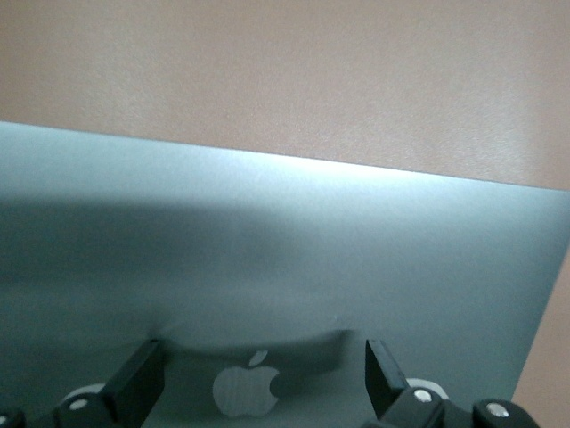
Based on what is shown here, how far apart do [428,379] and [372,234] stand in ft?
0.287

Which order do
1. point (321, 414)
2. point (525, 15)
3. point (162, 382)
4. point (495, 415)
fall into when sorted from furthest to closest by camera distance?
point (525, 15) > point (321, 414) > point (162, 382) > point (495, 415)

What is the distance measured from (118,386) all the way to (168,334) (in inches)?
1.71

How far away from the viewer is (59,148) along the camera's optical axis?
0.155 m

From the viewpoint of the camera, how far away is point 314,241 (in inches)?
6.85

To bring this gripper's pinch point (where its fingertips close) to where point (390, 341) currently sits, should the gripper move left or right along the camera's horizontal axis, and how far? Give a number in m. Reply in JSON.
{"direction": "right", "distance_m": 0.065}

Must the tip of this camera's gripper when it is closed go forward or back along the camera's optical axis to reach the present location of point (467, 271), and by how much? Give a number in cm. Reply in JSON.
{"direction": "forward", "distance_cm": 2.7}

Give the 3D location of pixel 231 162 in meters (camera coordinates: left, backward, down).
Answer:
(0.028, -0.169, -0.027)

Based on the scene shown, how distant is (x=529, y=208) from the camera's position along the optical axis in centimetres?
19.9

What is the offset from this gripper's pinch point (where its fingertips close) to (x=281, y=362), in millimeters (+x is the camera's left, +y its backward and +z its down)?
(-7, -7, 10)

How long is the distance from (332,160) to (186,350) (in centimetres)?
12.6

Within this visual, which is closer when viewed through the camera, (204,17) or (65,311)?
(65,311)

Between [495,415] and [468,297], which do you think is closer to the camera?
[495,415]

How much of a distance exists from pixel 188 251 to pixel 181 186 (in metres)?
0.031

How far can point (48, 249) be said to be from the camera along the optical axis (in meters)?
0.151

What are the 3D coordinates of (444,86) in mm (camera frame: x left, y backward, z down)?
(-96, -209, -80)

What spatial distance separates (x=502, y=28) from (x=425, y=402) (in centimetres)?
22.7

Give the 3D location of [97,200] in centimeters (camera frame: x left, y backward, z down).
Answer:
(8.7, -15.6, -0.8)

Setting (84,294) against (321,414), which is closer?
(84,294)

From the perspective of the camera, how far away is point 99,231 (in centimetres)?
15.5

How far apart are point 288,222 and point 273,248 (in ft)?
0.048

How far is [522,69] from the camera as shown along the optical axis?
0.218 m

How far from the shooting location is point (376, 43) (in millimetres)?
199

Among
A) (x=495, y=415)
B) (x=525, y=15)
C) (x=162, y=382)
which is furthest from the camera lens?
(x=525, y=15)

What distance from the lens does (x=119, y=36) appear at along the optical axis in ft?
0.571

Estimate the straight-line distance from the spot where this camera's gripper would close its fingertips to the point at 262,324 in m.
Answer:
0.011

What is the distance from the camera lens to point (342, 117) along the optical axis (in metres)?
0.198
